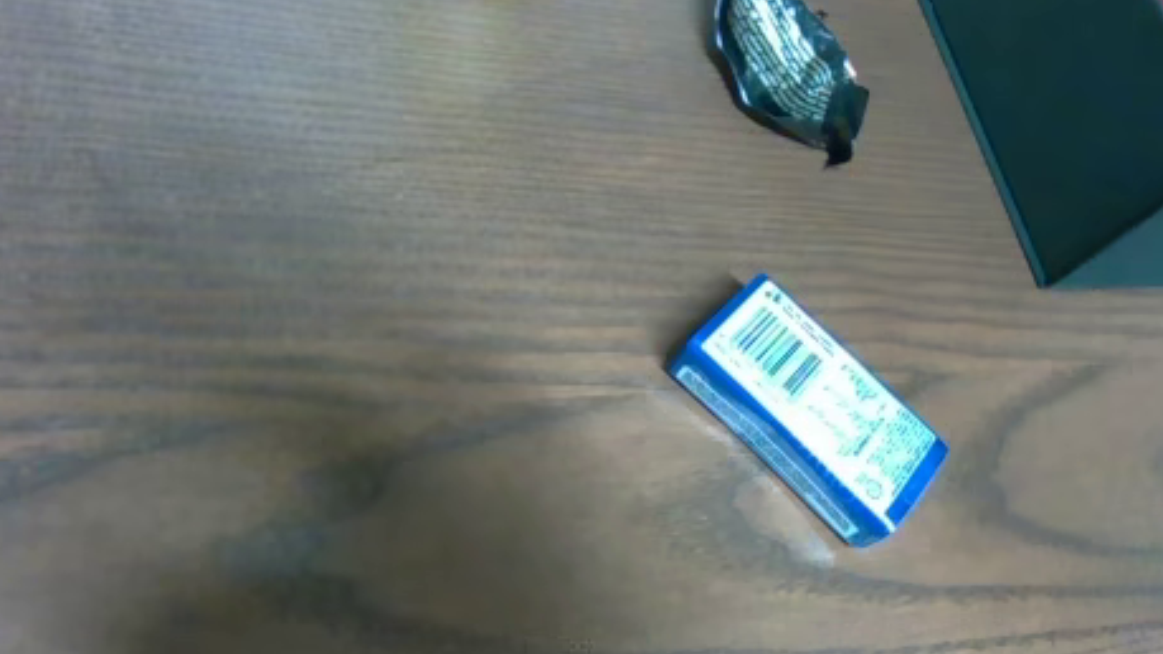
- Work out how far the small blue box is from the camera's viewpoint. [m] Number only.
= 0.227
- How wide do my fingers need to spread to hold the small blue box (m)? Number only.
= 0.040
- What does the small blue box measure lengthwise (m)? Number only.
= 0.075
